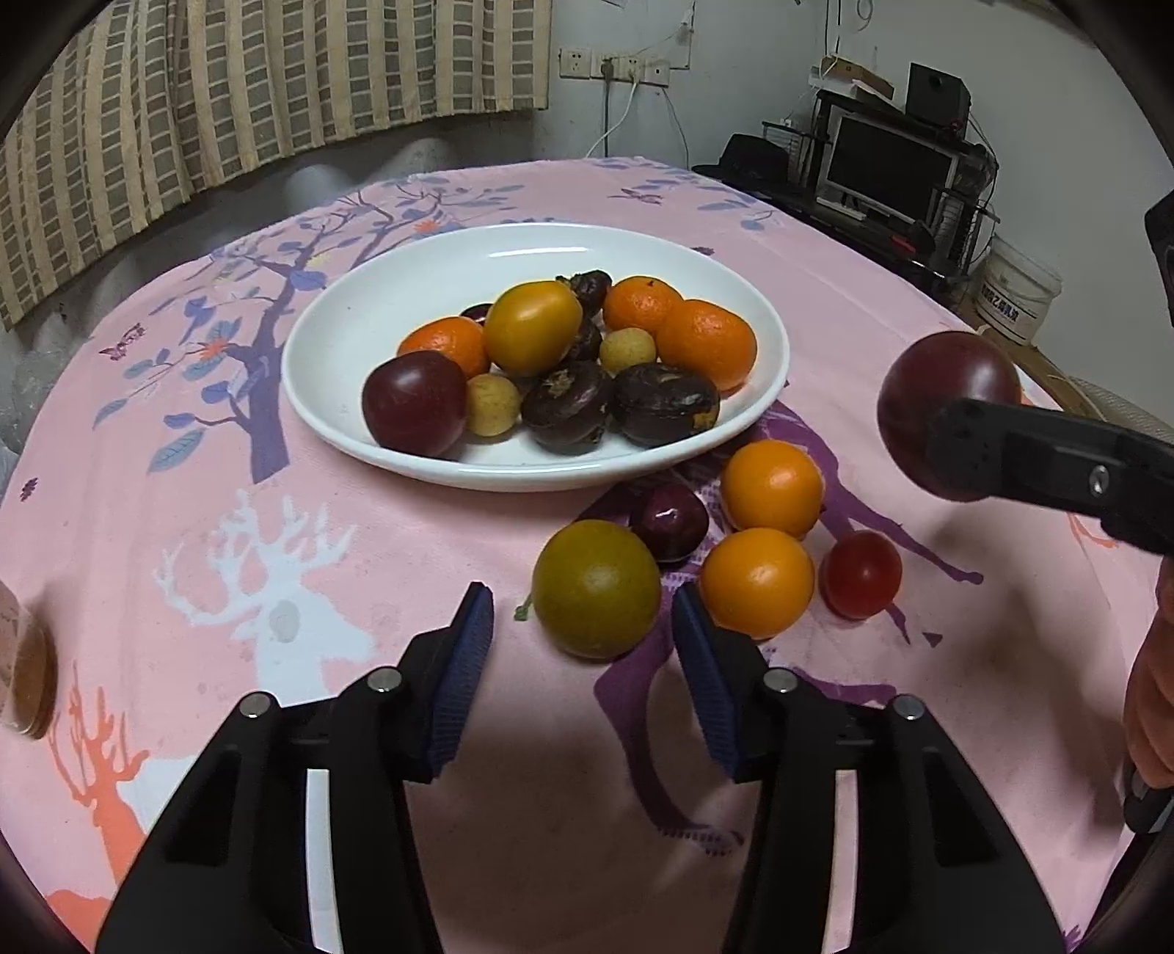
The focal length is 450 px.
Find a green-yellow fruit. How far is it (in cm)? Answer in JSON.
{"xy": [596, 587], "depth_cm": 11.3}
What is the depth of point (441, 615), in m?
0.136
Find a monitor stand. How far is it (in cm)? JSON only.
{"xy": [888, 169], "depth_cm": 88.6}
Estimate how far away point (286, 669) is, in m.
0.117
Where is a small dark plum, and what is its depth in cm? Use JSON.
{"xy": [670, 521], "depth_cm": 13.6}
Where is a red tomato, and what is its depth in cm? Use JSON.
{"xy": [861, 573], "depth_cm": 12.6}
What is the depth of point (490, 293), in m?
0.266
